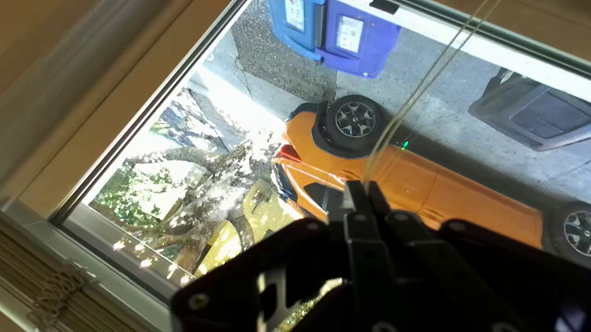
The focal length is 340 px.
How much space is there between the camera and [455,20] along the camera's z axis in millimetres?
359

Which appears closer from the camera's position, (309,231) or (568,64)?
(309,231)

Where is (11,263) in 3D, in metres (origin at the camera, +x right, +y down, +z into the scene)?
(-0.196, 0.065, 0.231)

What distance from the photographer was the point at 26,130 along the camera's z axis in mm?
276

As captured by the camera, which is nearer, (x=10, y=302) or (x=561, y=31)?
(x=10, y=302)

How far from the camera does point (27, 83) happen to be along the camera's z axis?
0.267 m

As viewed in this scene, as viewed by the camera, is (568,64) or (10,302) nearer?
(10,302)

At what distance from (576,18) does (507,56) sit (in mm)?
62

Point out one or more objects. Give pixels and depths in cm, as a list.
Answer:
- slats (45, 295): 22.2 cm

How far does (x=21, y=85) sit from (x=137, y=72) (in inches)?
3.43

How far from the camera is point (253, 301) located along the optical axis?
0.087 meters

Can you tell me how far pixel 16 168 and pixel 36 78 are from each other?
0.076 meters

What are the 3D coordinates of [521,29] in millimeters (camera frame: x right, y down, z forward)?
(215, -133, 327)

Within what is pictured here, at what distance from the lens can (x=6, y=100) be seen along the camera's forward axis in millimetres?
260

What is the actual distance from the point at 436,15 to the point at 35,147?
0.410 m

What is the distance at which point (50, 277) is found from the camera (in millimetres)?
227

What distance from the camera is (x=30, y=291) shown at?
0.225m

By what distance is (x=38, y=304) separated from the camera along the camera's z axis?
0.220 meters
